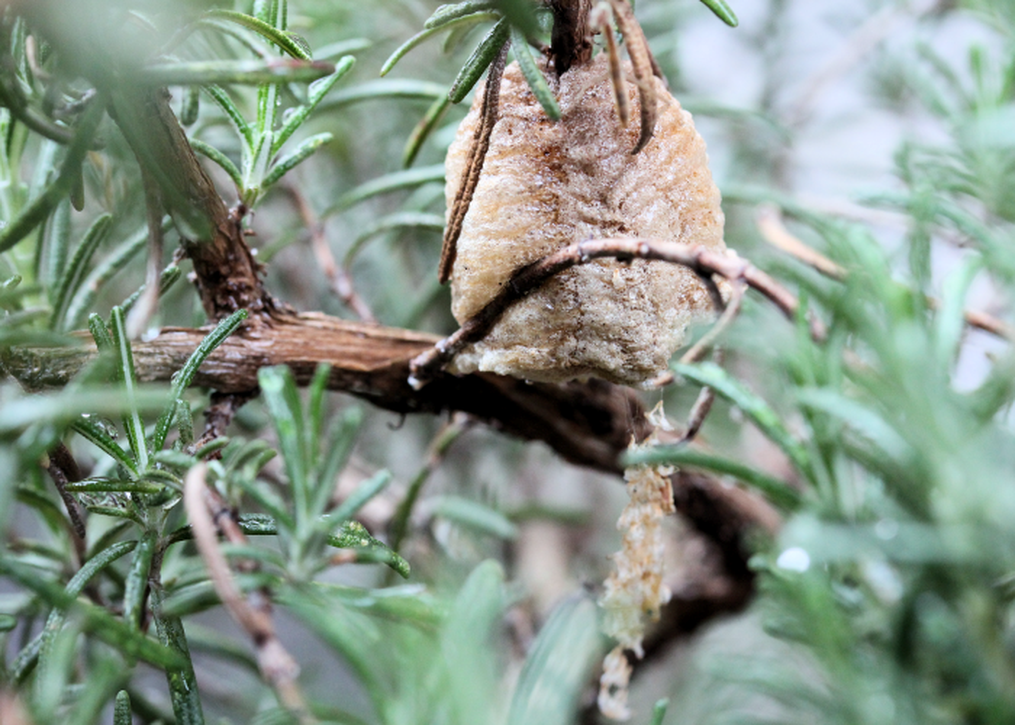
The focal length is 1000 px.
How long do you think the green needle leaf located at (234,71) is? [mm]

~14 mm.

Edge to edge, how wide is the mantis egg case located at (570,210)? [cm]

~2.4 cm.

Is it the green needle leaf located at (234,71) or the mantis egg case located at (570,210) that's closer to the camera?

The green needle leaf.

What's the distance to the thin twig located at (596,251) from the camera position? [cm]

~8.6 cm.

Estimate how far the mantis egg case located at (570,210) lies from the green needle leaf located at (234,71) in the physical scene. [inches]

~1.3 in.

